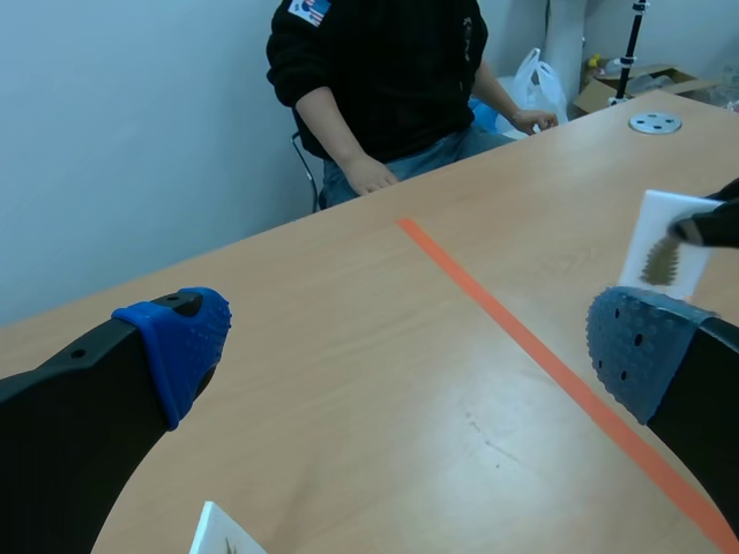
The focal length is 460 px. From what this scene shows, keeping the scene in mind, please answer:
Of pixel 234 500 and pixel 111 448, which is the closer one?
pixel 111 448

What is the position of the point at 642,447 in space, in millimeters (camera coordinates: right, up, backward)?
(209, -124, -348)

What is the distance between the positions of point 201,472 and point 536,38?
8.485 ft

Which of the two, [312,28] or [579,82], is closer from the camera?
[312,28]

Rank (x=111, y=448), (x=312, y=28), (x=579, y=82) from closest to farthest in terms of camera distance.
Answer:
(x=111, y=448) → (x=312, y=28) → (x=579, y=82)

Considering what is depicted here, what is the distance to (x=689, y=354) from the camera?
0.08m

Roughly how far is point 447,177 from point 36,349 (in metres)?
0.59

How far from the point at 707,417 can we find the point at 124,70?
96.9cm

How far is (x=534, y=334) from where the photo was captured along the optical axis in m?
0.45

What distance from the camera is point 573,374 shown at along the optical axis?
406 mm

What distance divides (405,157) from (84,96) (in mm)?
617

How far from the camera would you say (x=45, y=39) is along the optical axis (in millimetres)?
717

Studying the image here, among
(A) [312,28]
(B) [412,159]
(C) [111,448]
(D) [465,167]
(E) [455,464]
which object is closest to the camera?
(C) [111,448]

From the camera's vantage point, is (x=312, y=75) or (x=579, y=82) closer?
(x=312, y=75)

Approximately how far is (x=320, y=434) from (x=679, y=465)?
0.28m

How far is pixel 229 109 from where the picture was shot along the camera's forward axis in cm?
95.0

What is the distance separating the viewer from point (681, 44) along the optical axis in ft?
7.28

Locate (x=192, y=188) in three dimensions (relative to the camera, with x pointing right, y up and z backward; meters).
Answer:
(-0.391, 0.212, -0.976)

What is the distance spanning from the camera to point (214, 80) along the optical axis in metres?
0.91

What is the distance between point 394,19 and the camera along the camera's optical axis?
2.769 ft

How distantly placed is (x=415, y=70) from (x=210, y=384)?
75.1cm

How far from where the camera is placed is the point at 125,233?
3.033 ft

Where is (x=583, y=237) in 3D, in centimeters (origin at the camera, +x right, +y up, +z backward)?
(25.5, 6.0, -54.8)
